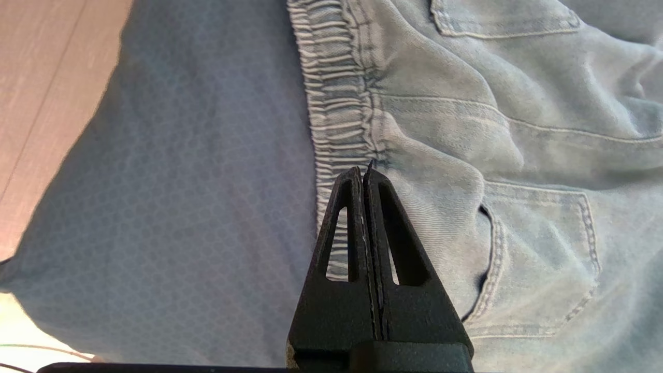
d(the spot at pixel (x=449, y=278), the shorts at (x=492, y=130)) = 10.4 cm.
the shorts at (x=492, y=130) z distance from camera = 22.8 cm.
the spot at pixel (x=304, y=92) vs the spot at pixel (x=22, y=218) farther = The spot at pixel (x=22, y=218).
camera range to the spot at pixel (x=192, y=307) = 22.7 cm.
